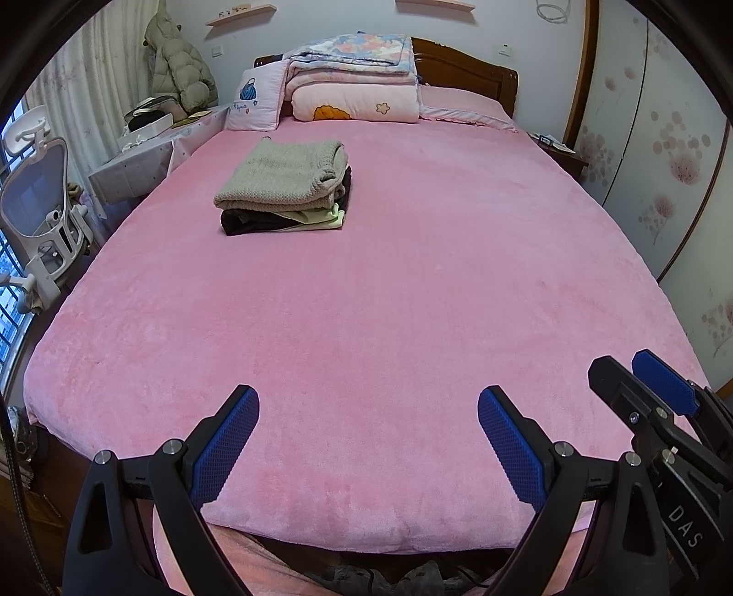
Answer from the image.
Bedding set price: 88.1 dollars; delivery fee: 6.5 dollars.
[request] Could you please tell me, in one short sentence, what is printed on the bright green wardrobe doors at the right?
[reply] The wardrobe doors are actually pale off-white rather than bright green, and they have a reddish-brown floral design.
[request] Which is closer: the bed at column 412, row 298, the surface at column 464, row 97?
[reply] The bed at column 412, row 298.
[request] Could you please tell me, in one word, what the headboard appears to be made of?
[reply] Wood
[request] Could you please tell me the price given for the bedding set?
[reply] 88.1 dollars
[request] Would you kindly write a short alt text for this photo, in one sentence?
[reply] A bedroom seen from behind a robot's grippers, with folded clothes resting on a large pink bed.
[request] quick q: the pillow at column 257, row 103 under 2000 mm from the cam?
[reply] Yes.
